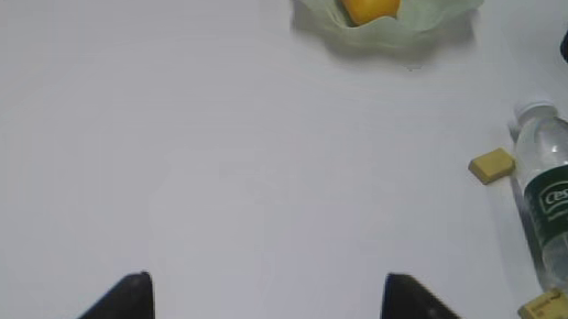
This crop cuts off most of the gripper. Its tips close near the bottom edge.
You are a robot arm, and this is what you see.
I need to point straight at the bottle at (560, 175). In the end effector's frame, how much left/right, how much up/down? Go 0.213 metres to the right and 0.071 metres down.
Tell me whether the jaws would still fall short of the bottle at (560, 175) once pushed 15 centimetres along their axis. Yes.
